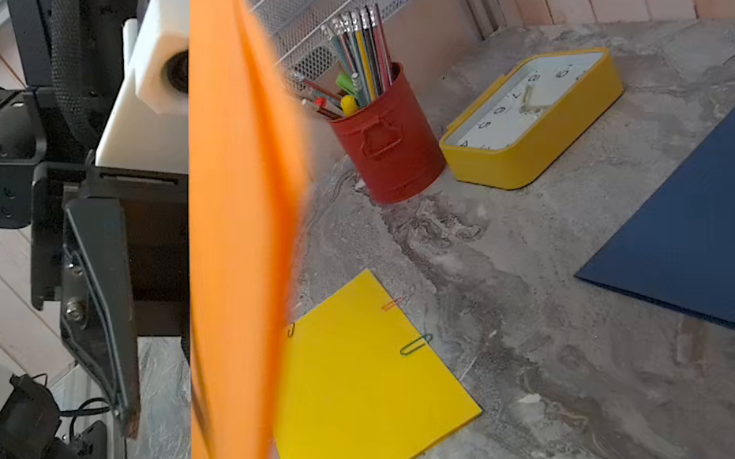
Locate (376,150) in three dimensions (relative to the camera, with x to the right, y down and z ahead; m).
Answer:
(0.002, -0.080, 0.606)

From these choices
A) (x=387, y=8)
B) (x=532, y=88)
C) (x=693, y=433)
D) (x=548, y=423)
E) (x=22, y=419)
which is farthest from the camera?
(x=387, y=8)

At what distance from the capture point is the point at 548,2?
0.772 metres

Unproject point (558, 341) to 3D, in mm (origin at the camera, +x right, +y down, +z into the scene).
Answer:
(123, 73, 407)

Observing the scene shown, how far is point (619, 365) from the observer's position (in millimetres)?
376

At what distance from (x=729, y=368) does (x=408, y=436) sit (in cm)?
18.3

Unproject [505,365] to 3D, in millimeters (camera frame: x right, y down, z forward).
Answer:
(91, 91, 411)

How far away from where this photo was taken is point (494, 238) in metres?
0.517

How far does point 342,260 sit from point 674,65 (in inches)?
13.53

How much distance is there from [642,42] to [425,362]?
401 millimetres

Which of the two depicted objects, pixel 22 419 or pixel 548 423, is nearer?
pixel 548 423

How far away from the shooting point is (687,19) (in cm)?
62.4

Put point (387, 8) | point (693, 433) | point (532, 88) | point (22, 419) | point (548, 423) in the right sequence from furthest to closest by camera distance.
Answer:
point (387, 8)
point (532, 88)
point (22, 419)
point (548, 423)
point (693, 433)

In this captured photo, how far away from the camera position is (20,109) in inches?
9.74

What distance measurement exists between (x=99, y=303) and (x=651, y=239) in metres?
0.389

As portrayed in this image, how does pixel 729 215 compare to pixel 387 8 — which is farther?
pixel 387 8

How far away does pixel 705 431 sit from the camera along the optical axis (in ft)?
1.078

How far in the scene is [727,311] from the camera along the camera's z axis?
0.375 meters

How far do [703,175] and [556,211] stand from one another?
0.309 ft

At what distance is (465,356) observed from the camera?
433 mm

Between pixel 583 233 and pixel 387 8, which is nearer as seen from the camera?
pixel 583 233

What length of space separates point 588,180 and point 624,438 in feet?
0.765

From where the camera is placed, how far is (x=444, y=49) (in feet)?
2.772
